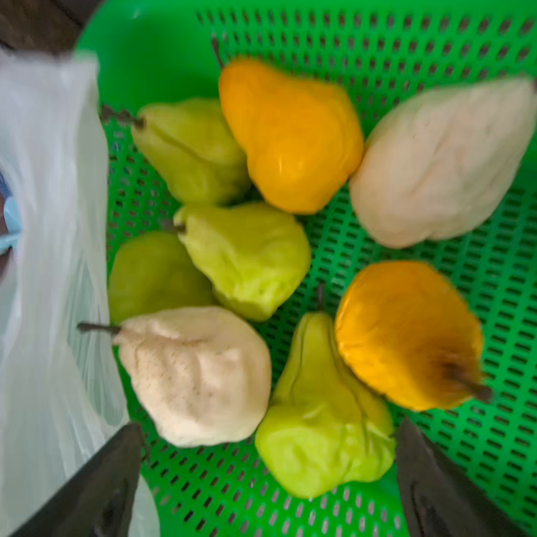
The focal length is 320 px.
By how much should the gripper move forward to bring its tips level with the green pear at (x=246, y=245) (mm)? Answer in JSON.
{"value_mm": 90}
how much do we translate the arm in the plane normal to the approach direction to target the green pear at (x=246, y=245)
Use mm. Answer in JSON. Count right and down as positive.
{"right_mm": -12, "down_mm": -18}
